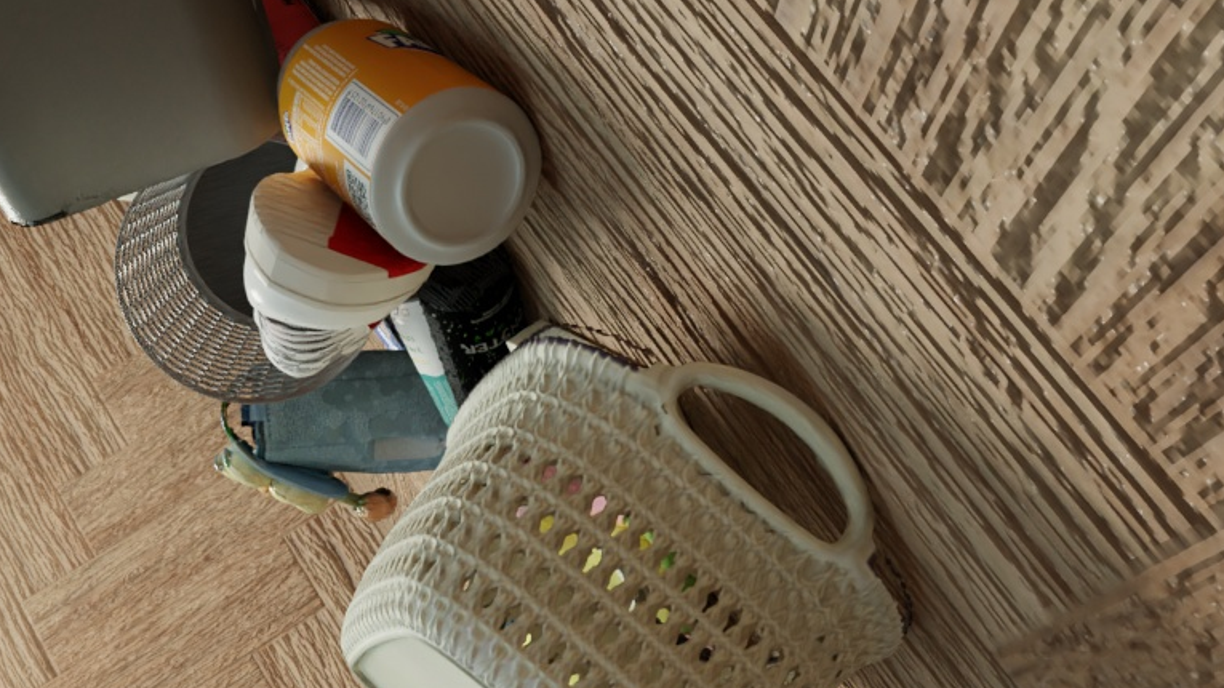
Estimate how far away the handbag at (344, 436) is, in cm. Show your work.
Edges: (224, 432), (446, 432)
Actual size ≈ 15.3 cm
Size in the image = 446 − 224 = 222 px
Focal length ≈ 1470 px
Distance from the camera = focal length × actual size ÷ size in the image = 1470 × 15.3 ÷ 222 = 101.3 cm
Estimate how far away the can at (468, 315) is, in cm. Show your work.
Edges: (435, 267), (478, 383)
Actual size ≈ 6.8 cm
Size in the image = √((478 − 435)² + (383 − 267)²) = 124 px
Distance from the camera = focal length × actual size ÷ size in the image = 1470 × 6.8 ÷ 124 = 80.6 cm
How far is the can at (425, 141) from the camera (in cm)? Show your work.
Edges: (301, 37), (513, 231)
Actual size ≈ 13.0 cm
Size in the image = √((513 − 301)² + (231 − 37)²) = 287 px
Distance from the camera = focal length × actual size ÷ size in the image = 1470 × 13.0 ÷ 287 = 66.6 cm
